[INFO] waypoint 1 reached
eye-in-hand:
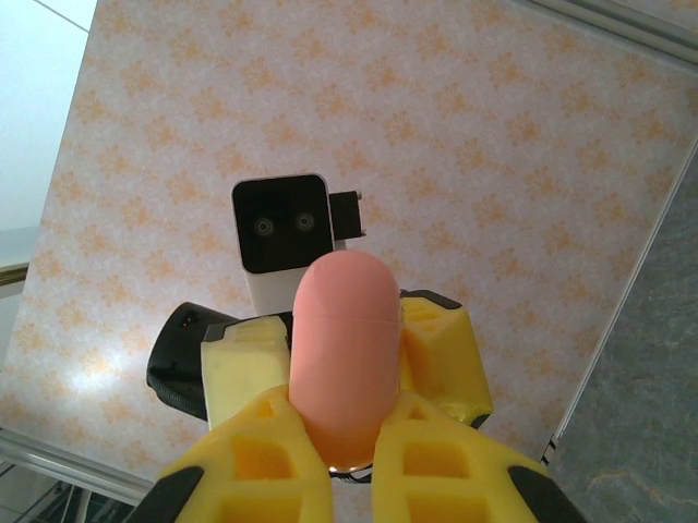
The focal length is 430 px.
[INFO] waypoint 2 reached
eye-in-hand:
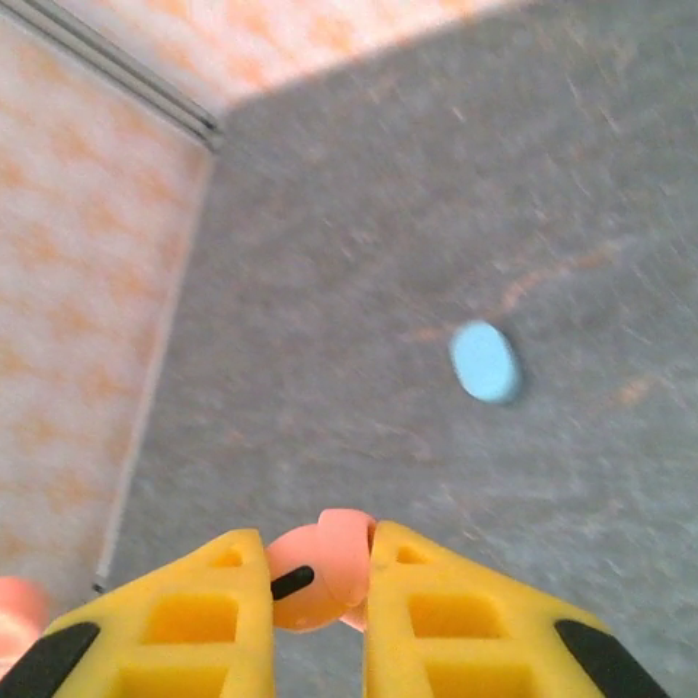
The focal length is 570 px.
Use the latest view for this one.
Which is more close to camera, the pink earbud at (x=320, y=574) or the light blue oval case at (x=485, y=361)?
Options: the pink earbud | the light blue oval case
the pink earbud
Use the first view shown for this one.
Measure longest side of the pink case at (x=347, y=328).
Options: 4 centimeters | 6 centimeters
4 centimeters
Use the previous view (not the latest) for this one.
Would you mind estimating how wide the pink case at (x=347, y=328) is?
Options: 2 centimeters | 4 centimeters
2 centimeters
